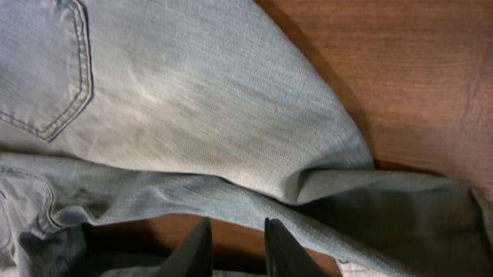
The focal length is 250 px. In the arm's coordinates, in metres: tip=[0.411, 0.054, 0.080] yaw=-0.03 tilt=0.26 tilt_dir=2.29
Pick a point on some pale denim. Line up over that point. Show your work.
Pale denim: pixel (173, 115)
Where the gripper would land: (260, 175)
Gap right in the picture ≈ -0.068 m
Gap up in the picture ≈ 0.029 m
Picture right, in the arm's axes = (cos(yaw), sin(yaw)) = (cos(-0.03), sin(-0.03)) = (1.000, -0.030)
Picture up, in the arm's axes = (-sin(yaw), cos(yaw)) = (0.030, 1.000)
Move = gap right × picture right + gap up × picture up = -0.068 × (1.000, -0.030) + 0.029 × (0.030, 1.000) = (-0.067, 0.031) m
Goal = tip + move = (0.411, 0.054) + (-0.067, 0.031) = (0.344, 0.085) m
Length of the move = √((-0.067)² + 0.031²) = 0.074 m
Already lined up (within 0.02 m)? 0.074 ≥ 0.02, so no
